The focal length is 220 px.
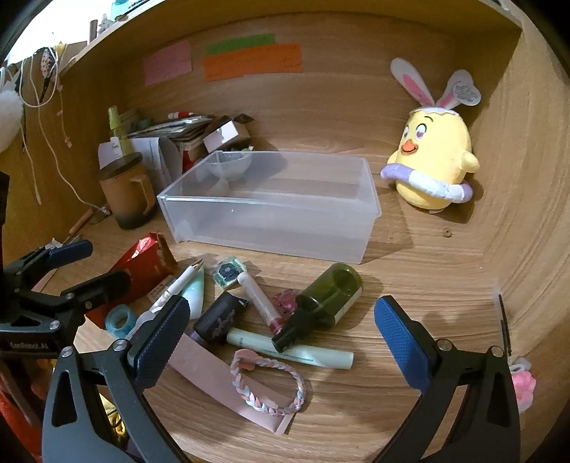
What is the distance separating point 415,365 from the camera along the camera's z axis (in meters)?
0.06

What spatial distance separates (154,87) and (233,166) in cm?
33.4

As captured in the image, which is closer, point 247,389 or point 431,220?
point 247,389

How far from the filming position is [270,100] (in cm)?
38.3

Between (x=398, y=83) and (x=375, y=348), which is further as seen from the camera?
(x=398, y=83)

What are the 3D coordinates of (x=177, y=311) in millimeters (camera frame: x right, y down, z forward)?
(-50, 36, 93)

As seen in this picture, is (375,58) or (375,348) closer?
(375,348)

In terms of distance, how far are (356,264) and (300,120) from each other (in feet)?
1.02

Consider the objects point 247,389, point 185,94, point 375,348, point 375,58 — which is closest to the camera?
point 247,389

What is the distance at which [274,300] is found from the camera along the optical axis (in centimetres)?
21.2

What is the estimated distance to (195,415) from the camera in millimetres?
123

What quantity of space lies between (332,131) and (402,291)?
1.091 ft

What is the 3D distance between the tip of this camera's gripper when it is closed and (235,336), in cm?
7.1

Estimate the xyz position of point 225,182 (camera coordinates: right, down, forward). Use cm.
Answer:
(-10.3, -10.0, 39.1)

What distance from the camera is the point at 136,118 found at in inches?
16.38

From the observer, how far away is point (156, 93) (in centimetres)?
39.3

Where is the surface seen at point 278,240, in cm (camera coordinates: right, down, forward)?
(-0.4, 0.5, 24.9)

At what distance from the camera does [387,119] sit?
0.35 metres

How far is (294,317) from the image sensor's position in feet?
0.55

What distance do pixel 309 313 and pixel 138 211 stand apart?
318mm

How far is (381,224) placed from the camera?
300 mm

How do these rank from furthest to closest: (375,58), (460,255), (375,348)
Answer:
(375,58) > (460,255) > (375,348)

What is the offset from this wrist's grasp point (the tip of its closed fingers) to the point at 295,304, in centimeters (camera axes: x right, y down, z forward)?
(1.3, 2.8, 7.2)

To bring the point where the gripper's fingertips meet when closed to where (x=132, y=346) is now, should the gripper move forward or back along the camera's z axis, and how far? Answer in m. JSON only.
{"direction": "back", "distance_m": 0.067}

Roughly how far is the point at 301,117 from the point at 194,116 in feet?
0.72

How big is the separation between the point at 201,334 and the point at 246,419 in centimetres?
7.9

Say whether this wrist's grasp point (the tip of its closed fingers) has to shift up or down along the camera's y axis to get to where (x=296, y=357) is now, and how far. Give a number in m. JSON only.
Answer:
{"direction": "down", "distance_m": 0.059}
